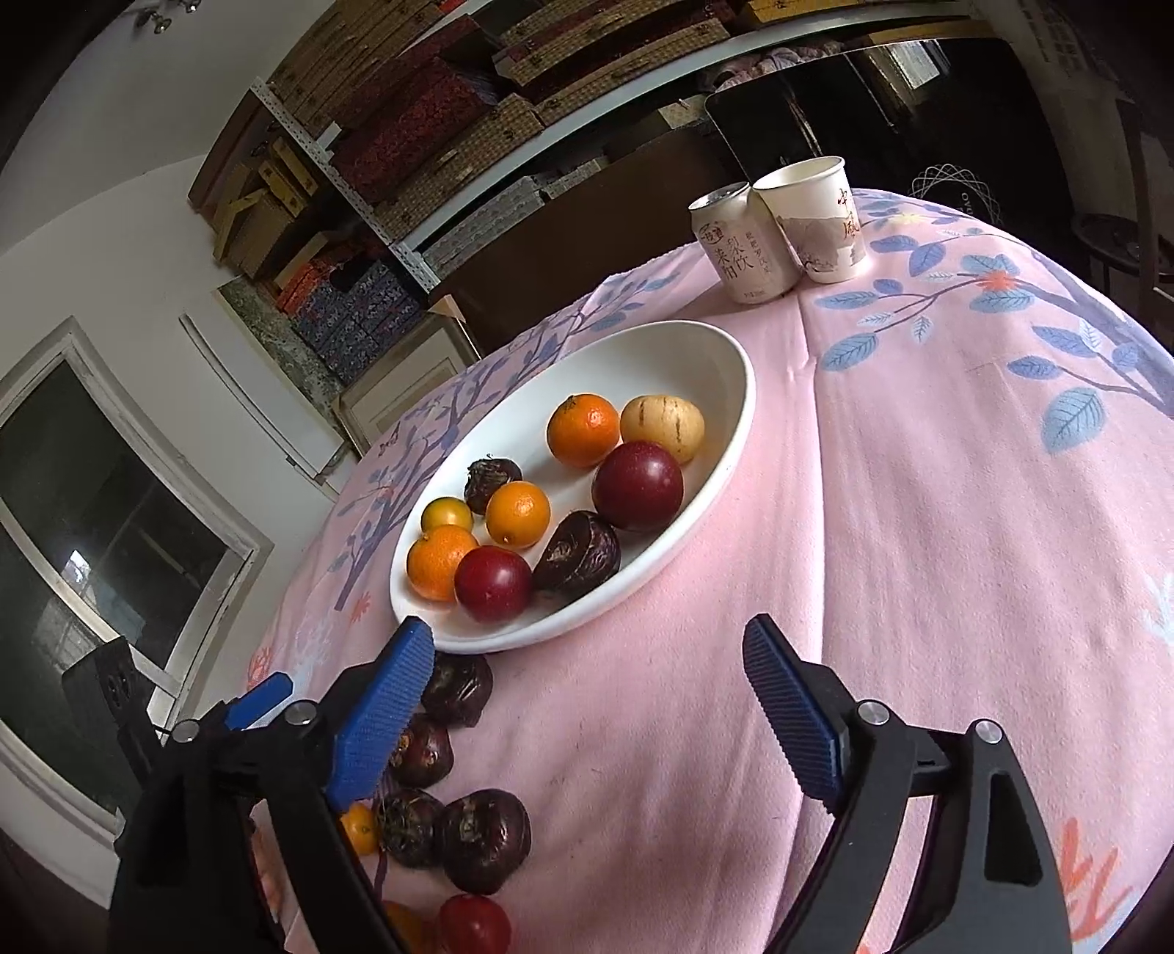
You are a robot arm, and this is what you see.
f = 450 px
### Would the NumPy slice img[:, img.shape[1] // 2:] include the paper cup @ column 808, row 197?
yes

### If the robot grabbed at the view's centre and missed the paper cup, which way should the next attempt move, right or left?
right

### In a top-to-bottom list of what's in the photo, would the dark fruit @ column 637, row 488 be placed after the paper cup?
yes

